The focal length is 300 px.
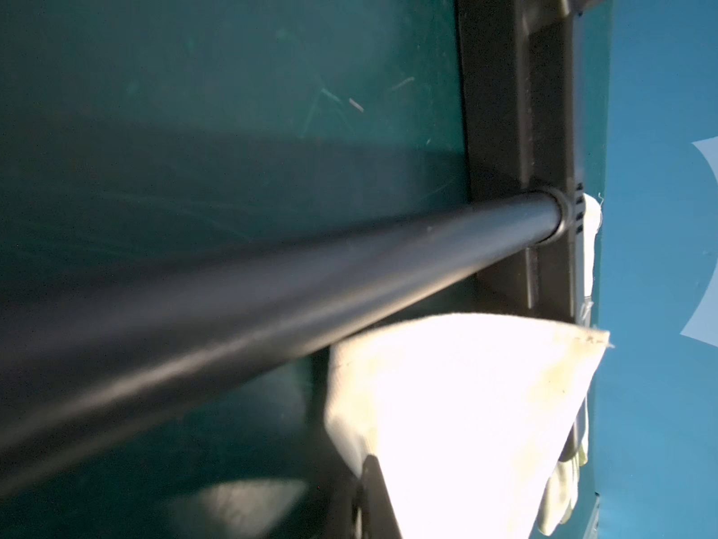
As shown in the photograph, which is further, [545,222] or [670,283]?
[670,283]

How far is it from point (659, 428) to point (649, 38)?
1.481ft

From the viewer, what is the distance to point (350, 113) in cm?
9.1

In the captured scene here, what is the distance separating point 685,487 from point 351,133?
601mm

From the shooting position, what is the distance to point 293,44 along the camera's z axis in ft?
0.255

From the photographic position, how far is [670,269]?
1.225 ft

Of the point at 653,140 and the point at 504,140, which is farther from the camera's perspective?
the point at 653,140

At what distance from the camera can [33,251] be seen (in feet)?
0.155

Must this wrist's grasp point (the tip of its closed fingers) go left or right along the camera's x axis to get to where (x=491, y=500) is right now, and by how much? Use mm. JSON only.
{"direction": "right", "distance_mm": 35}

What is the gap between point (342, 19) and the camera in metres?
0.089

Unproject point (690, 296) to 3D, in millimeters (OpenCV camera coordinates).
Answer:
(401, 30, 364)

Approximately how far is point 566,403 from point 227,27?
0.167m

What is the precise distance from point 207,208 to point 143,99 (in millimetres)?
20

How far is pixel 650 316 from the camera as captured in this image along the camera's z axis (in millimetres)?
387

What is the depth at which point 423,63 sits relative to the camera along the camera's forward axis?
11.5 cm

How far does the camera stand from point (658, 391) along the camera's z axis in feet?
1.275

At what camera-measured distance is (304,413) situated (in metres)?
0.081

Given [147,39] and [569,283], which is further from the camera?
[569,283]

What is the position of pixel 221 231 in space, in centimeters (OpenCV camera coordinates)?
(-3.0, -0.7, 6.6)

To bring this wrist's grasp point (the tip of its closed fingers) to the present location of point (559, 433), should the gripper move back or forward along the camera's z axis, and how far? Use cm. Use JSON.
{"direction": "forward", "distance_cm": 3.6}

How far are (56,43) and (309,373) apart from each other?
7.7cm

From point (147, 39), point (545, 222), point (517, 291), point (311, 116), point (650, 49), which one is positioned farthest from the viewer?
point (650, 49)

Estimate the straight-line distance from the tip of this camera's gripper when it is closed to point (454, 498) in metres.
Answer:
0.049

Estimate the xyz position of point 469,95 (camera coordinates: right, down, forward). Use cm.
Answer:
(4.5, -6.5, 12.8)

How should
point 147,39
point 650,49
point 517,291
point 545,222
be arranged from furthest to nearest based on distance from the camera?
point 650,49 > point 517,291 > point 545,222 > point 147,39

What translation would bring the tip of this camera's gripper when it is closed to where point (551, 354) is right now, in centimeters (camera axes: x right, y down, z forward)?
(8.2, -2.3, 3.6)

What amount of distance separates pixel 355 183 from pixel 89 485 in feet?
0.282
